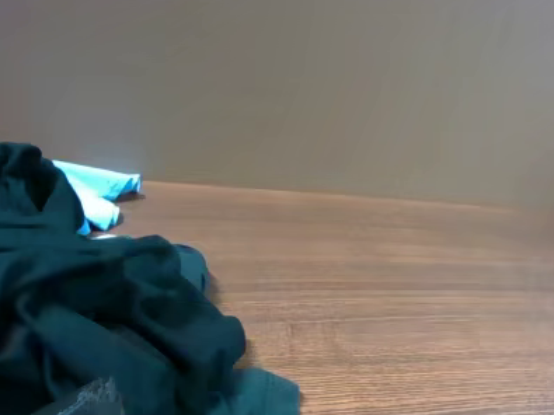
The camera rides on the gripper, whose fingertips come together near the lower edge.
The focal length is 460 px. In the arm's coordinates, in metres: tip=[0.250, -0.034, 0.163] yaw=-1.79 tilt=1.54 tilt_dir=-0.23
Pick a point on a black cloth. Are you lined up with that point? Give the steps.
Black cloth: pixel (41, 310)
Going straight down, the gripper lands: below the image
Error right in the image: about -0.126 m
Error up in the image: about 0.097 m
Image right, in the arm's axes = (cos(yaw), sin(yaw)) = (cos(-1.79), sin(-1.79)) = (-0.217, -0.976)
Image up, in the arm's axes = (-sin(yaw), cos(yaw)) = (0.976, -0.217)
Move = error right * image right + error up * image up = -0.126 * (-0.217, -0.976) + 0.097 * (0.976, -0.217) = (0.122, 0.102) m
New position = tip + move = (0.250, -0.034) + (0.122, 0.102) = (0.372, 0.068) m
Distance to move = sqrt(0.122^2 + 0.102^2) = 0.159 m
Lined up (within 0.02 m)? 0.159 >= 0.02, so no
